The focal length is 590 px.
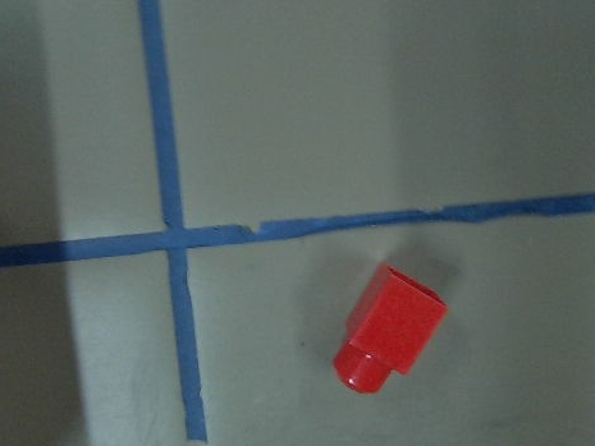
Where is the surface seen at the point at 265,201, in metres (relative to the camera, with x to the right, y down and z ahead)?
(-0.015, -0.010, 0.288)

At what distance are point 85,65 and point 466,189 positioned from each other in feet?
0.623

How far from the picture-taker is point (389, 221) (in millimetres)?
289

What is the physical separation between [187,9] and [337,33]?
0.230 feet

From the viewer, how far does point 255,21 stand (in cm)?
28.0

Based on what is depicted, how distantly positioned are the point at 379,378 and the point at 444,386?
48 mm

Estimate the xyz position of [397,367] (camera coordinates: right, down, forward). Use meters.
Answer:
(0.045, 0.066, 0.265)

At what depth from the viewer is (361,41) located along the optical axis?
0.924 feet

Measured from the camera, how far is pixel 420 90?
0.284 meters

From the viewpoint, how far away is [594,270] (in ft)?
0.959

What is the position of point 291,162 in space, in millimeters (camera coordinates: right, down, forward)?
(-3, -29, 286)

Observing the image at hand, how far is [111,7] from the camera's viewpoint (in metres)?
0.279

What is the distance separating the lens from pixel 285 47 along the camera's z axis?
0.281 meters

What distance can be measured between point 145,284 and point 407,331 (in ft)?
0.423

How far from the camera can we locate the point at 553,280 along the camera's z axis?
0.293 meters

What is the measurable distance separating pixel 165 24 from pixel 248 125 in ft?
0.194

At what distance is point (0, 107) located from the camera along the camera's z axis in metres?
0.282

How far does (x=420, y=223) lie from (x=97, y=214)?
6.16 inches
